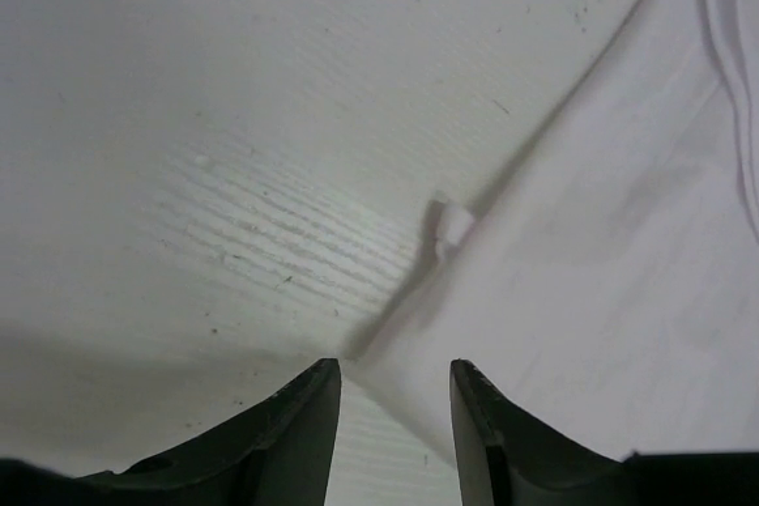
Operator: How far does the TCP still need to travel forward to reach the level of the white garment located at column 610, row 293 (centimeters)?
Robot: roughly 9.1cm
Operator: What side-to-side motion aligns the claw with the white garment located at column 610, row 293 (centimeters)?
Robot: 10.8cm right
